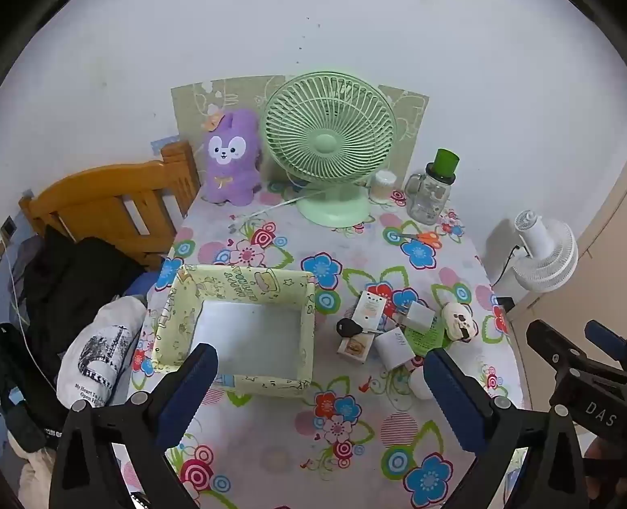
Q1. How much is the distance from the pale yellow fabric box at x=235, y=327 to the green desk fan at x=330, y=141, in cm? Roughly is fine.
A1. 32

Q2. Check whether the distance from the camera to the green desk fan at x=330, y=141 is below 70 cm.
A2. yes

Q3. I'd like the distance from the camera to the spot at pixel x=149, y=154. In cm, please. Roughly is fine.
A3. 55

